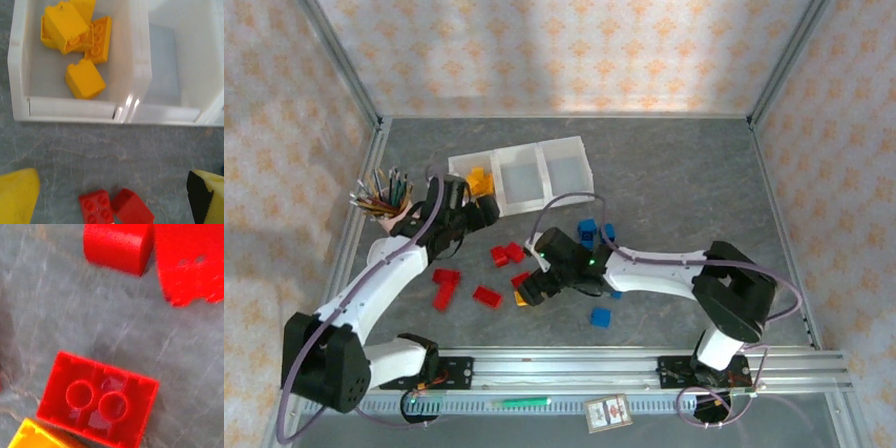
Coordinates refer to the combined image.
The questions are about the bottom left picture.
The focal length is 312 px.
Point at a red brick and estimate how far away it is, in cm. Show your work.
Pixel: (98, 401)
Edge pixels: (85, 437), (109, 365)
Apparent size = √((109 - 85)² + (437 - 365)²) = 76 px
True size ≈ 3.2 cm
Depth = focal length × true size / apparent size = 312 × 3.2 / 76 = 13.1 cm
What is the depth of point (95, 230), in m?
0.149
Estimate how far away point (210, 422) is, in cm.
14.2
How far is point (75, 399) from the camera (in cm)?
13.8
